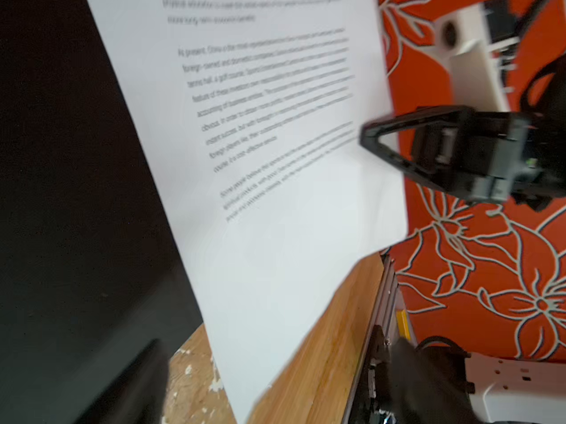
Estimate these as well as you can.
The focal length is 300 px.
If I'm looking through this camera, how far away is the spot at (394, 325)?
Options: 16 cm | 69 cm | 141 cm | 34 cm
69 cm
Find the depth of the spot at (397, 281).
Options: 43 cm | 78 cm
78 cm
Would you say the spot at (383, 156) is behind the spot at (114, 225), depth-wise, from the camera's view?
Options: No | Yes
Yes
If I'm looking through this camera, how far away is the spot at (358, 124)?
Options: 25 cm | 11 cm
25 cm
